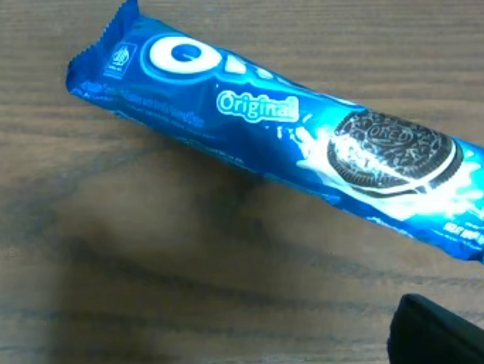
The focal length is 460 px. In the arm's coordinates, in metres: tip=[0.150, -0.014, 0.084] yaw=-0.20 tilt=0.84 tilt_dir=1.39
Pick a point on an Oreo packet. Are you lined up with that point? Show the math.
Oreo packet: pixel (405, 176)
Where the gripper would land, going straight down: (175, 331)
Gap right in the image ≈ 0.083 m
Gap up in the image ≈ 0.053 m
Image right, in the arm's axes = (cos(yaw), sin(yaw)) = (cos(-0.20), sin(-0.20)) = (0.980, -0.199)
Image up, in the arm's axes = (-sin(yaw), cos(yaw)) = (0.199, 0.980)
Move = gap right × image right + gap up × image up = 0.083 × (0.980, -0.199) + 0.053 × (0.199, 0.980) = (0.092, 0.035) m
Goal = tip + move = (0.150, -0.014) + (0.092, 0.035) = (0.242, 0.021) m
Distance to move = √(0.092² + 0.035²) = 0.098 m
Lined up (within 0.02 m)? 0.098 ≥ 0.02, so no
